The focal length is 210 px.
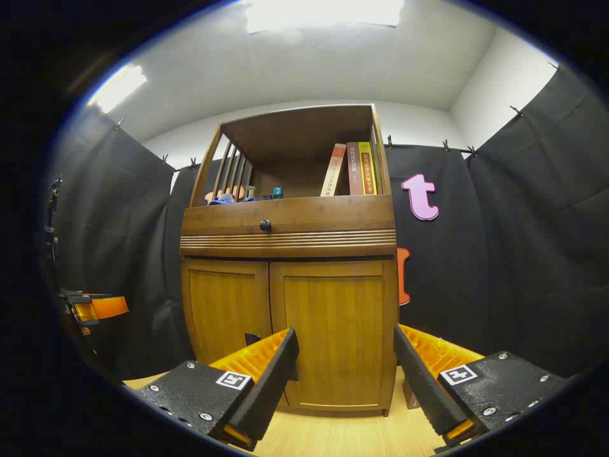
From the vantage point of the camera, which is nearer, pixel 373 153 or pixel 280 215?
pixel 280 215

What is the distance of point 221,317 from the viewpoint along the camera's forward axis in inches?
17.45

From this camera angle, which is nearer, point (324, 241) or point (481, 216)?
point (324, 241)

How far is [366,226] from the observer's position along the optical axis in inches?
16.41

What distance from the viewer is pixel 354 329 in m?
0.37

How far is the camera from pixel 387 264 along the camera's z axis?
388 millimetres

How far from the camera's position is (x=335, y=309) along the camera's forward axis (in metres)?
0.39

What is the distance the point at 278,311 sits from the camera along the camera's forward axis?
16.47 inches

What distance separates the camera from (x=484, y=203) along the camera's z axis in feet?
2.65

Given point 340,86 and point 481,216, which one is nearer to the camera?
point 481,216

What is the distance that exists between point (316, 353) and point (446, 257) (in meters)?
0.84

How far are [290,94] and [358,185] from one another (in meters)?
2.44

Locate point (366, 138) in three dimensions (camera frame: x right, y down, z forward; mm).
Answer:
(251, -443, 762)

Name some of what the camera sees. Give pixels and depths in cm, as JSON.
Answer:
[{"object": "dark handle", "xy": [251, 338], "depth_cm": 39.1}, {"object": "round knob", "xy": [264, 225], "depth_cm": 44.7}]

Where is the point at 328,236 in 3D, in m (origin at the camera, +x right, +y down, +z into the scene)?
(0.050, 0.019, 0.429)

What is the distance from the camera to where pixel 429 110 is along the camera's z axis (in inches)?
72.38

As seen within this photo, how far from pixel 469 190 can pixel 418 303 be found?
2.635 feet

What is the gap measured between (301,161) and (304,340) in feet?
2.91
